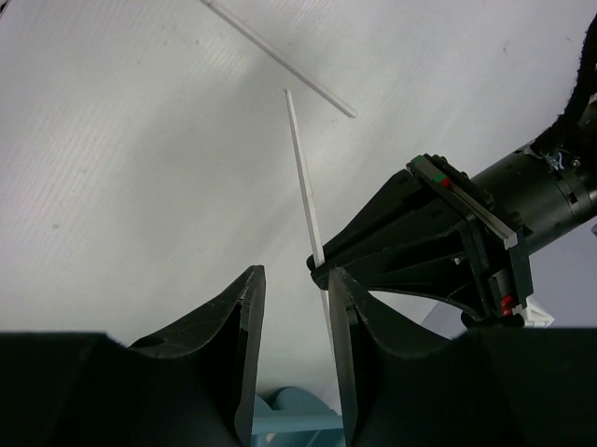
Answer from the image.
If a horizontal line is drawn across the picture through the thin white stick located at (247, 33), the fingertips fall below it.
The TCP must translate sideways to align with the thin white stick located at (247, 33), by 4.2 centimeters to the left.
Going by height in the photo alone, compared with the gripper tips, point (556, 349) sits lower.
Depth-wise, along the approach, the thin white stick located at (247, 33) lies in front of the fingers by 23.8 centimeters.
